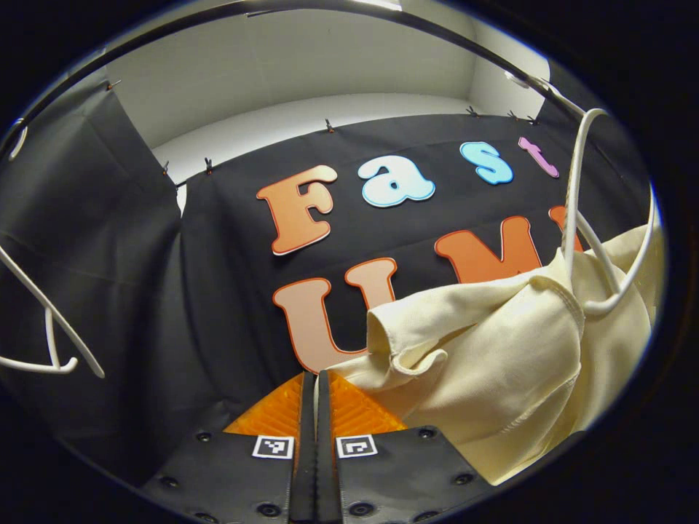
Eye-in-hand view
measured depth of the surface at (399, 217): 606 mm
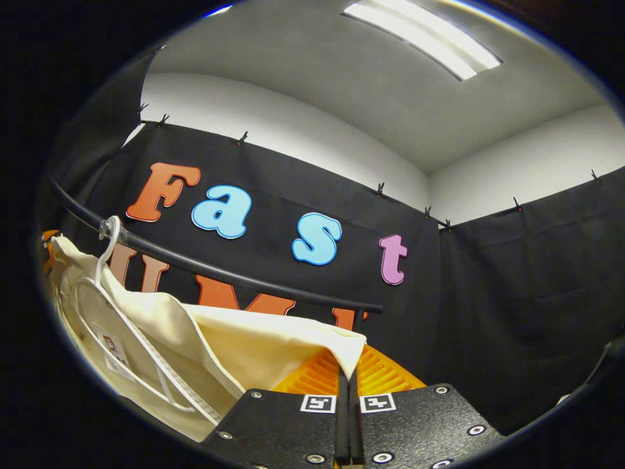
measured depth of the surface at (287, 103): 1699 mm
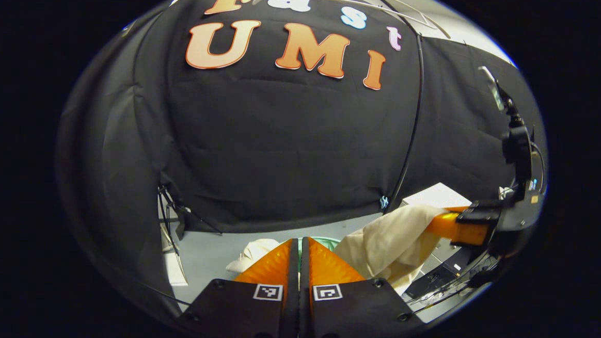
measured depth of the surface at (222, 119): 577 mm
